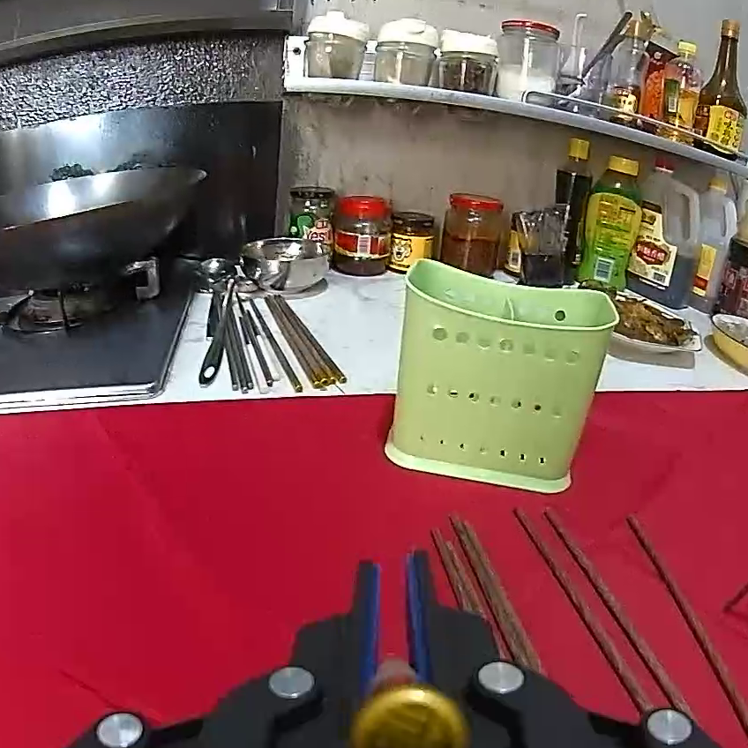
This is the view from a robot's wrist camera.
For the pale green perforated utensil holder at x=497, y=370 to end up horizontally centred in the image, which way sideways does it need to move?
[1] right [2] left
[2] left
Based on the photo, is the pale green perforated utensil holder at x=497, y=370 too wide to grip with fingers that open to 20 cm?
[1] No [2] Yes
[1] No
